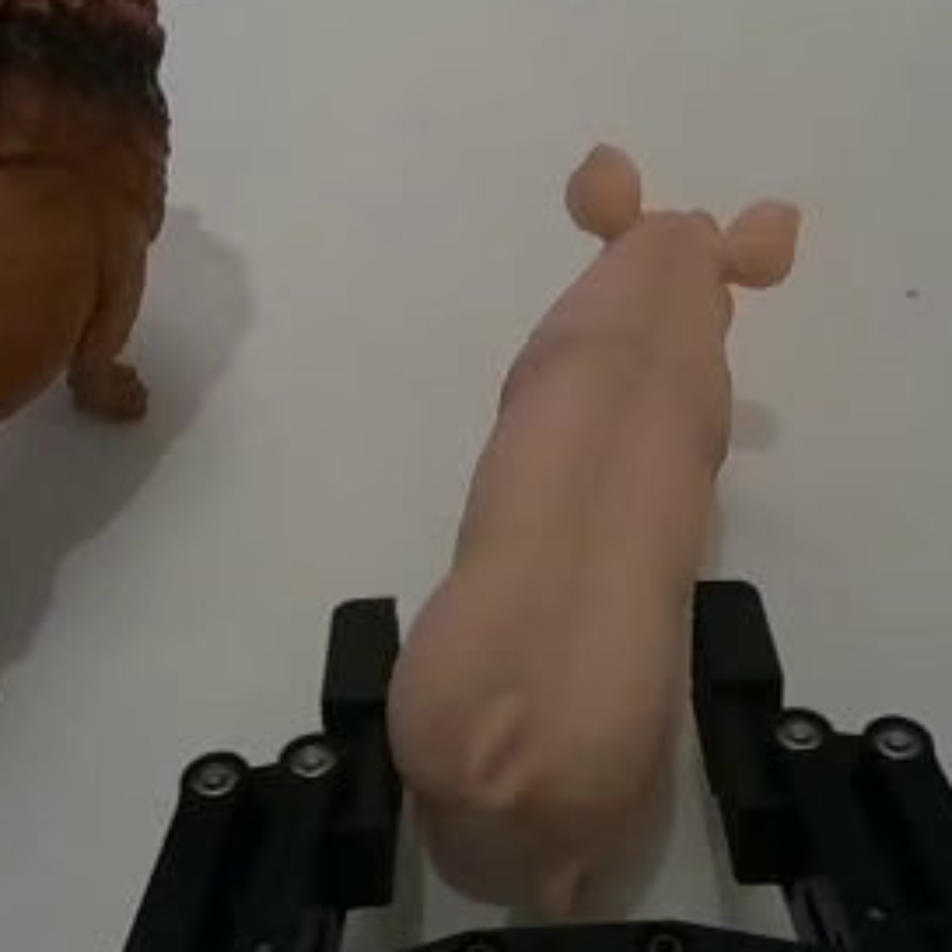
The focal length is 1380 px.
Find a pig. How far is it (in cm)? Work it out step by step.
Pixel: (540, 670)
Endpoints: (465, 501), (698, 567)
Span in pixels = √((698 - 465)² + (567 - 501)²) = 242 px
Actual span ≈ 2.8 cm
Distance from the camera = focal length · actual span / span in pixels = 1380 · 2.8 / 242 = 16.0 cm
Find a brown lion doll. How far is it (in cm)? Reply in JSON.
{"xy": [5, 260], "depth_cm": 16.0}
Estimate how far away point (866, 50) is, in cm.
26.7
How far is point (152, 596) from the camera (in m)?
0.186
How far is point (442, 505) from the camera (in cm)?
19.9
